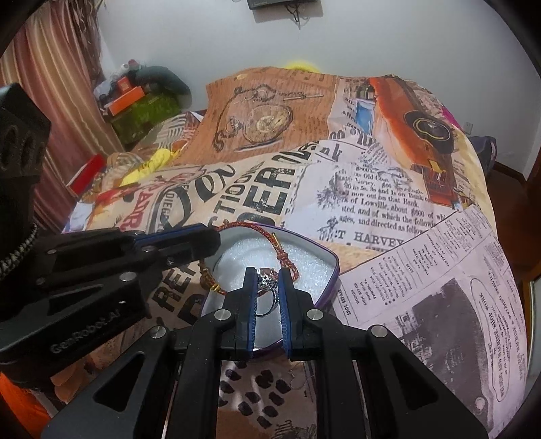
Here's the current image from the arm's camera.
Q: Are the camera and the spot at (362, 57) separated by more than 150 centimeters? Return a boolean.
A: False
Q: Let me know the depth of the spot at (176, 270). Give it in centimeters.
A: 17.4 centimeters.
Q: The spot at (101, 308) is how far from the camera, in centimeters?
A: 5.0 centimeters.
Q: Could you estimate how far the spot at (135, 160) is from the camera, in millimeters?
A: 804 millimeters.
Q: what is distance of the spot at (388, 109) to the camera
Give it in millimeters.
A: 429 millimeters.
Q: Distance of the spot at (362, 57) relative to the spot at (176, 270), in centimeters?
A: 137.3 centimeters.
